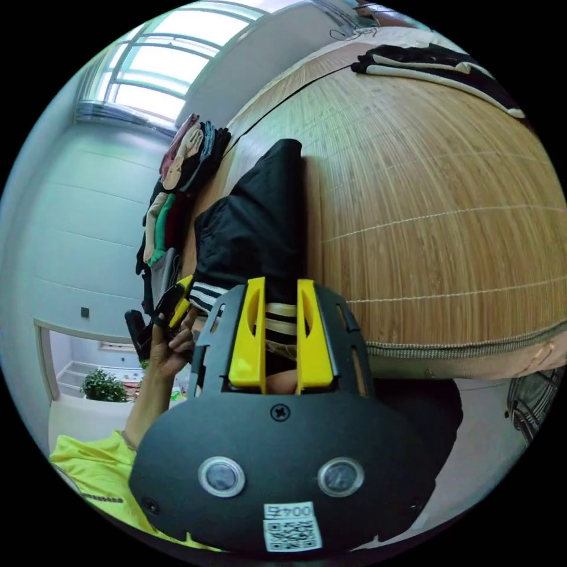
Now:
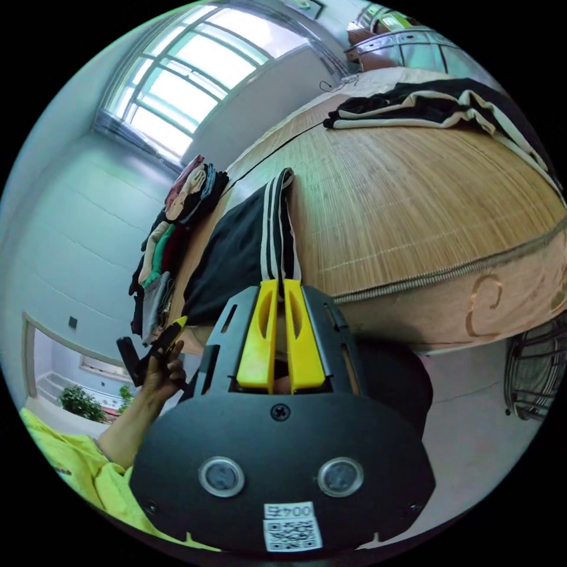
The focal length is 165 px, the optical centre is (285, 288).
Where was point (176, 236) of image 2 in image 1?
[177, 206]
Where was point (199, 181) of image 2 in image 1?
[196, 142]
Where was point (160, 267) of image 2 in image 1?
[163, 243]
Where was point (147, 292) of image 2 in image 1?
[154, 270]
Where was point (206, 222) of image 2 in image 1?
[209, 187]
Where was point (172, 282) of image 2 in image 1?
[178, 259]
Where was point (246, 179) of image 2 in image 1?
[252, 133]
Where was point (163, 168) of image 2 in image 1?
[157, 135]
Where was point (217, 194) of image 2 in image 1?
[218, 153]
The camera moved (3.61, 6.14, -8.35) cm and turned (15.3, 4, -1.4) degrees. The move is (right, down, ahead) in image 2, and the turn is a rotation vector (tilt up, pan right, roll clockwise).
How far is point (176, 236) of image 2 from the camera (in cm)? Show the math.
Match in image 1: (177, 206)
Lens distortion: too large to triangulate
Depth by eye ≈ 90.4 cm
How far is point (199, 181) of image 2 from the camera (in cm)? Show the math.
Match in image 1: (196, 142)
Lens distortion: too large to triangulate
Depth by eye ≈ 77.0 cm
